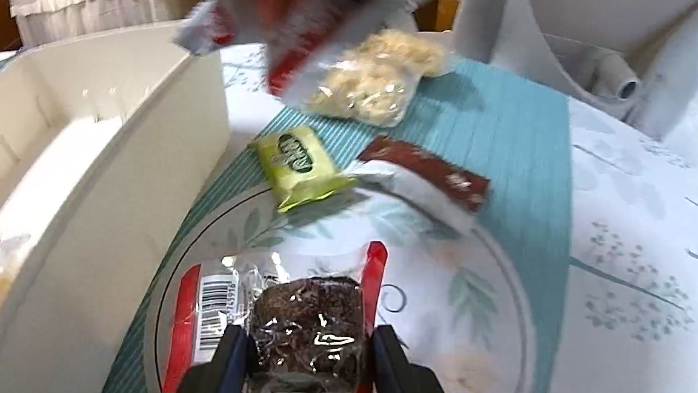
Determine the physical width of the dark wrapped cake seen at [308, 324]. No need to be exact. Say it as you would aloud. four centimetres
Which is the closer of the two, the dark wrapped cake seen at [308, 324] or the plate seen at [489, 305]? the dark wrapped cake
